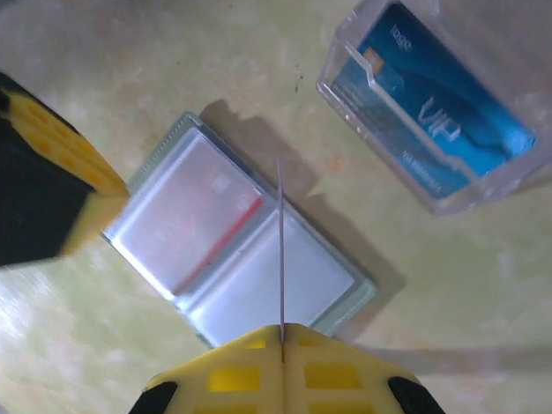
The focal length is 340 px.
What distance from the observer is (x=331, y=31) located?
0.650ft

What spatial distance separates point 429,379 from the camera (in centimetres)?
19.8

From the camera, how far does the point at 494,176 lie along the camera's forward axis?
159mm

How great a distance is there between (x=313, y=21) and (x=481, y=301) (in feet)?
0.61

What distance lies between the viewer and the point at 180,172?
8.26 inches

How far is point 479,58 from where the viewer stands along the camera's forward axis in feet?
0.60

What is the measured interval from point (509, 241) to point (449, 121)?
8.1 centimetres

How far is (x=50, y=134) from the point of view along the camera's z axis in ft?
0.46

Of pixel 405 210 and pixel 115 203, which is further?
pixel 405 210

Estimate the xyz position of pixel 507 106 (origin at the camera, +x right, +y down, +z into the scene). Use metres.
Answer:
(0.095, -0.041, 0.139)

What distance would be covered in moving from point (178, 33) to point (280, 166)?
0.11 m

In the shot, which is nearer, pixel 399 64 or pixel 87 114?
pixel 399 64

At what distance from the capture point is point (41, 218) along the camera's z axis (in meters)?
0.13

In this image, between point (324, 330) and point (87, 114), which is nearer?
point (324, 330)

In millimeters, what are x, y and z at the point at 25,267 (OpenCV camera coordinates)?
(-188, 45, 254)

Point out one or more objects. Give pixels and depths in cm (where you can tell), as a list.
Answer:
- thin card (281, 243): 20.4 cm
- clear plastic stand (432, 128)
- red credit card (198, 217): 20.9 cm

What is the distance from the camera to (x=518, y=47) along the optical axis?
0.18 m
